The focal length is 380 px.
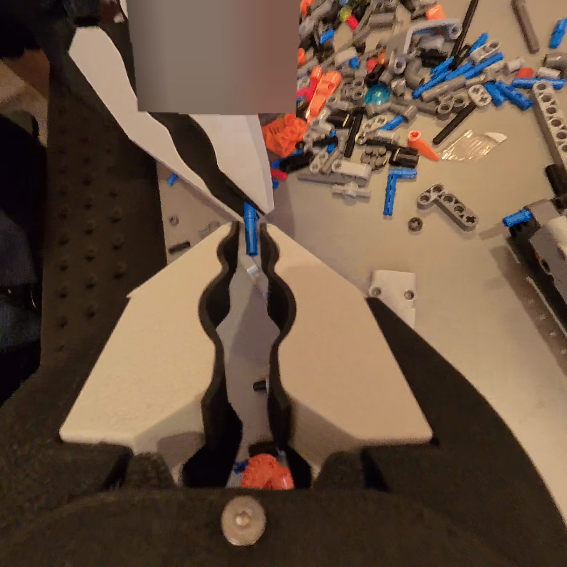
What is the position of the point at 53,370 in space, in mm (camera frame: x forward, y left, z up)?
(72, 46, -17)

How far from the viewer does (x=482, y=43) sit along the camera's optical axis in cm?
23.1

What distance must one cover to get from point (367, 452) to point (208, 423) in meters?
0.029

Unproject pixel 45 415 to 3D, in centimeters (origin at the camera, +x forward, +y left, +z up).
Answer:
(6.4, 4.2, -2.3)

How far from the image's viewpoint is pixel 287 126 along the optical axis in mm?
249

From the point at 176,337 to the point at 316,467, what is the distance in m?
0.039

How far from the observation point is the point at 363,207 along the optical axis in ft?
0.753

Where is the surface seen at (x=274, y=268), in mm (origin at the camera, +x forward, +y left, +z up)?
(106, 3, 4)

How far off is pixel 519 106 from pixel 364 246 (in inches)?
4.51

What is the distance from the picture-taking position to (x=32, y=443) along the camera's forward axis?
60 mm

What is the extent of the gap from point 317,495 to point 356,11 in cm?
31.0

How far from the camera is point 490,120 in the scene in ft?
0.728

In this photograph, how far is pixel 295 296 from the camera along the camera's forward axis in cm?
9.6

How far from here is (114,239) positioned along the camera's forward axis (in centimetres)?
25.5

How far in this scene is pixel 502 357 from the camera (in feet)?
0.626

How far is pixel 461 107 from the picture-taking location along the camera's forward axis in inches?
8.76

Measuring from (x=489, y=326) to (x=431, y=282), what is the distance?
33 millimetres

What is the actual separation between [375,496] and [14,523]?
5.0 cm
